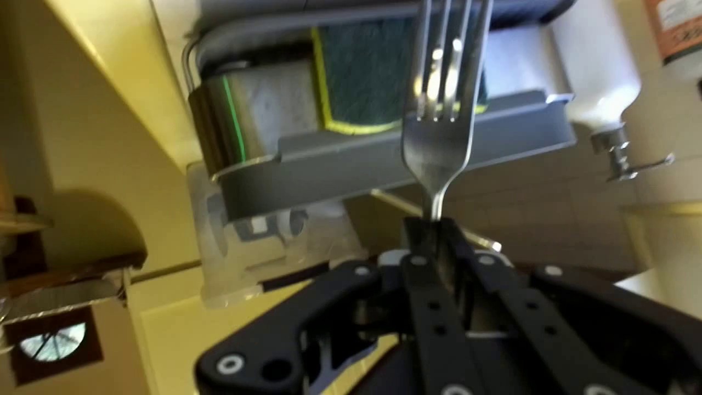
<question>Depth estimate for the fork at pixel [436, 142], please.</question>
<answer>15.4 centimetres</answer>
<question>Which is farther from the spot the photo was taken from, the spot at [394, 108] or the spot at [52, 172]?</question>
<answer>the spot at [52, 172]</answer>
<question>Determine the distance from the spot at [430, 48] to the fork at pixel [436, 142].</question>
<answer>3.4 centimetres</answer>
